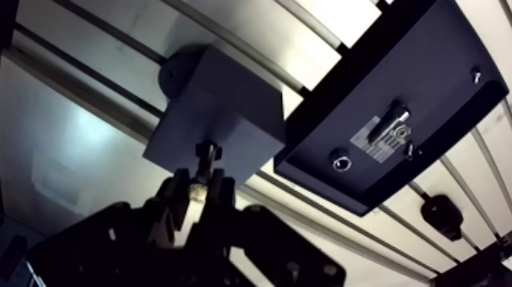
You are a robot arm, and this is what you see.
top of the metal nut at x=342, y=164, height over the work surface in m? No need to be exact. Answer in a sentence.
The top of the metal nut at x=342, y=164 is 0.02 metres above the work surface.
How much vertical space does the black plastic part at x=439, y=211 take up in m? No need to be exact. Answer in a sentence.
In this pose, the height of the black plastic part at x=439, y=211 is 0.04 metres.
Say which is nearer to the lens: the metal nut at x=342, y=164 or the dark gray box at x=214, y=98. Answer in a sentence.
Of the metal nut at x=342, y=164 and the dark gray box at x=214, y=98, nearest the camera position is the dark gray box.
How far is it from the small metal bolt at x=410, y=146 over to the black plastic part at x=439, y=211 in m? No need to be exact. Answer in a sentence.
The distance separating the small metal bolt at x=410, y=146 and the black plastic part at x=439, y=211 is roughly 0.14 metres.
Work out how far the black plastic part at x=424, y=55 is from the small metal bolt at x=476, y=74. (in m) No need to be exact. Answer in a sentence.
As the crow flies, the black plastic part at x=424, y=55 to the small metal bolt at x=476, y=74 is 0.06 metres.
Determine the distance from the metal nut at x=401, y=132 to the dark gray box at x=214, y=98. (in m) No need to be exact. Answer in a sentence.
In the real scene, the metal nut at x=401, y=132 and the dark gray box at x=214, y=98 are separated by 0.18 metres, point to point.
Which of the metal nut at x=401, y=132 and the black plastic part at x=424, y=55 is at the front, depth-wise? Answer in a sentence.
In this photo, of the metal nut at x=401, y=132 and the black plastic part at x=424, y=55, the one closer to the camera is the black plastic part.
